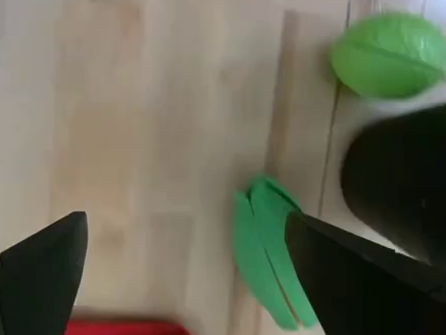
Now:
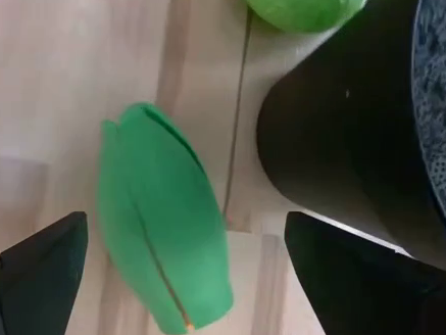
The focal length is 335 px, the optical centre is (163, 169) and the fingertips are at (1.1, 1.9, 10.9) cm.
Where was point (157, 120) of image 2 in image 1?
[276, 190]
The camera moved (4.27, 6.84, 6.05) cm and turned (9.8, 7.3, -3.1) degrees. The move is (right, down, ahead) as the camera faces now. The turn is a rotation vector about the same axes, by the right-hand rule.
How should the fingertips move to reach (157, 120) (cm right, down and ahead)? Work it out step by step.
Same point in image 1: (276, 190)
Lens distortion: small
Without the rotation = (276, 190) rotated by (-9.8, -7.3, 3.1) degrees = (230, 252)
Parallax in y = 252 - 120 = 132 px
Pixels from centre = 252 - 169 = 83 px
Depth = (focal length × move down - pixels from centre × move ahead) / parallax = (335 × 6.84 - 83 × 6.05) / 132 = (2291.4 - 502.15) / 132 = 1789.25 / 132 = 13.6 cm
Right of the camera = (x - centre x) × depth / focal length = (157 - 163) × 13.6 / 335 = -0.2 cm
Down from the camera = (y - centre y) × depth / focal length = (120 - 169) × 13.6 / 335 = -2.0 cm
From the fingertips = (right, down, depth) - fingertips = (-0.2, -2.0, 13.6) - (1.1, 1.9, 10.9) = (-1.3, -3.9, 2.7) cm
Between the fingers? no
